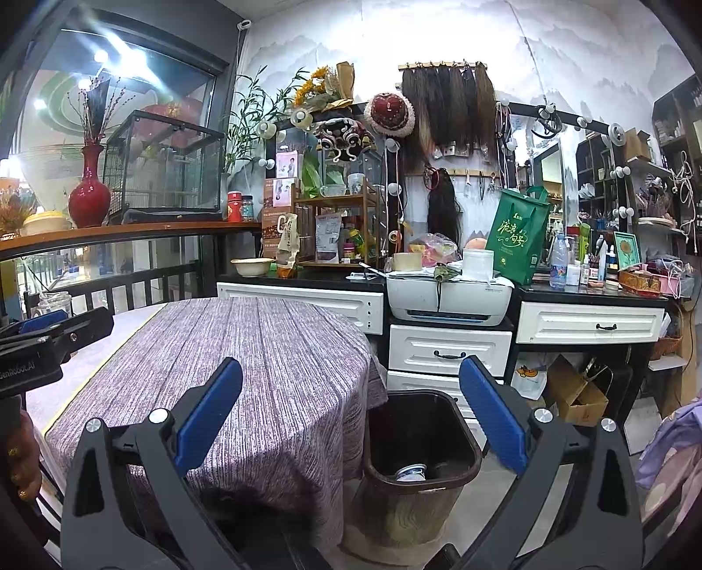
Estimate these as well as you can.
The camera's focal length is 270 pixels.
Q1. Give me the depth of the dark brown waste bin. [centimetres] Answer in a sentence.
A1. The distance from the camera to the dark brown waste bin is 60.3 cm.

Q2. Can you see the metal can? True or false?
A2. True.

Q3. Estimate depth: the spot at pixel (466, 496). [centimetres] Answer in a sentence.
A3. The spot at pixel (466, 496) has a depth from the camera of 69.5 cm.

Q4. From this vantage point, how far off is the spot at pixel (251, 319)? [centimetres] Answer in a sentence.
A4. The camera sees the spot at pixel (251, 319) at a depth of 63.5 cm.

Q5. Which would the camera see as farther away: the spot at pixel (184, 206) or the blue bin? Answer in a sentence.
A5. I don't see a blue bin.

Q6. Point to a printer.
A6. (449, 298)

